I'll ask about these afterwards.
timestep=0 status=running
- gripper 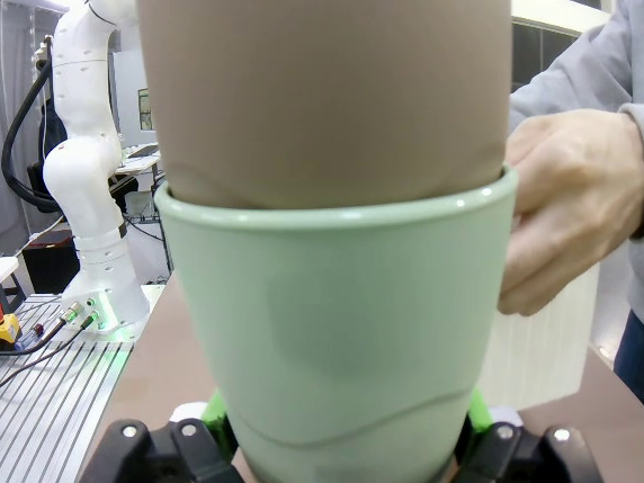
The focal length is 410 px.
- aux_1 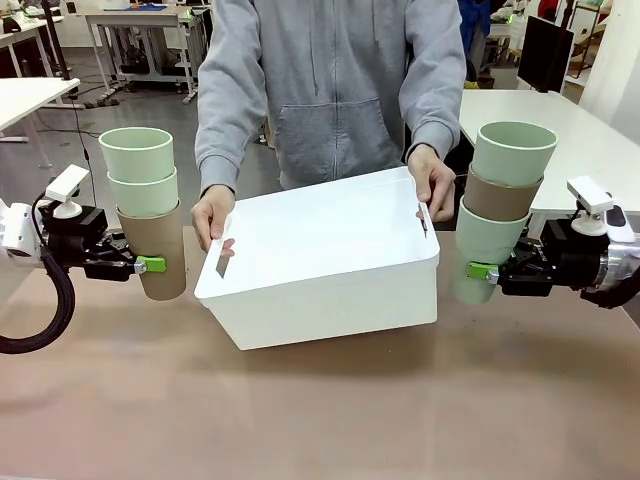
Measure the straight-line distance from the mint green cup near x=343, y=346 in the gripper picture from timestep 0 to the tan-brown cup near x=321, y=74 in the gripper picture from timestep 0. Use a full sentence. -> The direct distance between the mint green cup near x=343, y=346 in the gripper picture from timestep 0 and the tan-brown cup near x=321, y=74 in the gripper picture from timestep 0 works out to 4.4 cm.
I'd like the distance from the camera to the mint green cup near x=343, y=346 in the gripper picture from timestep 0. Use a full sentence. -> In camera coordinates, the mint green cup near x=343, y=346 in the gripper picture from timestep 0 has a depth of 6.8 cm.
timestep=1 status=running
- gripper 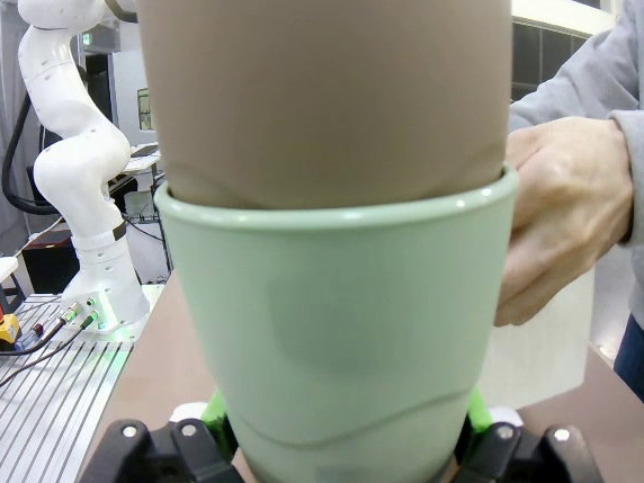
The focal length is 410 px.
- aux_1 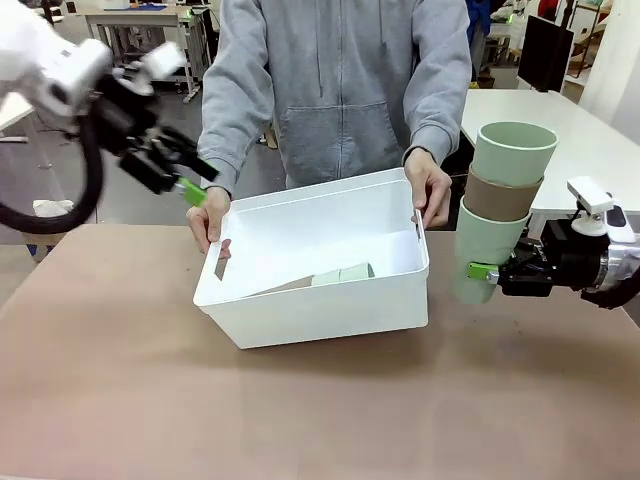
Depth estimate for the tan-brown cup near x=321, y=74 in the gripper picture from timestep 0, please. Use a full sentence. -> Relative to the camera, the tan-brown cup near x=321, y=74 in the gripper picture from timestep 0 sits at a depth of 5.4 cm.
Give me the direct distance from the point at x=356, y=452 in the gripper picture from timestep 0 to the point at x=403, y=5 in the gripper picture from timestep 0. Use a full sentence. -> The segment joining the point at x=356, y=452 in the gripper picture from timestep 0 and the point at x=403, y=5 in the gripper picture from timestep 0 has a length of 8.6 cm.
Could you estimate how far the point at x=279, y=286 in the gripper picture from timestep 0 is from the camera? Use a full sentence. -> The camera is separated from the point at x=279, y=286 in the gripper picture from timestep 0 by 6.4 cm.
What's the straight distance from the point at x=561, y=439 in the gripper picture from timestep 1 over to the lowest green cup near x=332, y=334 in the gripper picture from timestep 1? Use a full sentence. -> The 3D distance between the point at x=561, y=439 in the gripper picture from timestep 1 and the lowest green cup near x=332, y=334 in the gripper picture from timestep 1 comes to 7.0 cm.
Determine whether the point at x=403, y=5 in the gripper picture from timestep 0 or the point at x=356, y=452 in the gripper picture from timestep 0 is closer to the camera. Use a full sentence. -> Between the point at x=403, y=5 in the gripper picture from timestep 0 and the point at x=356, y=452 in the gripper picture from timestep 0, the lens is nearest to the point at x=403, y=5 in the gripper picture from timestep 0.
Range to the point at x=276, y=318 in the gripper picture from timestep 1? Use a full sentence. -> The distance between the lens and the point at x=276, y=318 in the gripper picture from timestep 1 is 6.8 cm.
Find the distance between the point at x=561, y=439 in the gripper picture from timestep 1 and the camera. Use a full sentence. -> The distance from the camera to the point at x=561, y=439 in the gripper picture from timestep 1 is 8.1 cm.
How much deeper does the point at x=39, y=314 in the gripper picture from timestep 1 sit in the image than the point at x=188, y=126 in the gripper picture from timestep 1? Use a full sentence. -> The difference in camera distance, the point at x=39, y=314 in the gripper picture from timestep 1 minus the point at x=188, y=126 in the gripper picture from timestep 1, is 74.4 cm.
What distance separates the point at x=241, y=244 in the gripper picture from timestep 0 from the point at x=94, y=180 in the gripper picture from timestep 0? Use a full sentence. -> The point at x=241, y=244 in the gripper picture from timestep 0 and the point at x=94, y=180 in the gripper picture from timestep 0 sit about 71.8 cm from each other.
